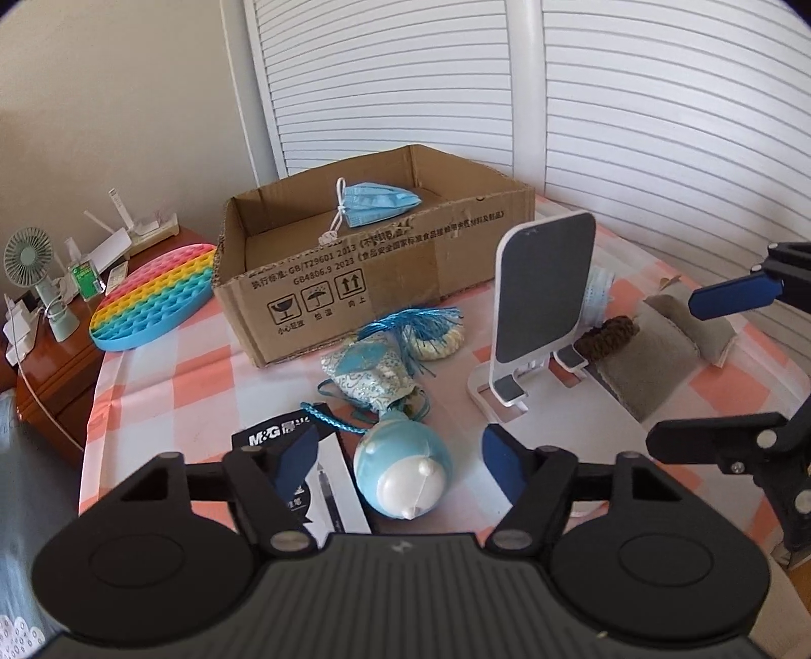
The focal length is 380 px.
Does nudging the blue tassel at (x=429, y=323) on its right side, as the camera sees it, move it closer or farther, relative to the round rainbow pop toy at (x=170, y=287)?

closer

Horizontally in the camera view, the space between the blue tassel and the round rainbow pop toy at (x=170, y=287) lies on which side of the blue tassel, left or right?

left

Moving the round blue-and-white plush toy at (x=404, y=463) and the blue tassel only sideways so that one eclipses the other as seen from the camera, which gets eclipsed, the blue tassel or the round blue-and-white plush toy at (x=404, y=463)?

the blue tassel

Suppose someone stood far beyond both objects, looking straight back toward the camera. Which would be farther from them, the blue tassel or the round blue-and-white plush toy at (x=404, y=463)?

the round blue-and-white plush toy

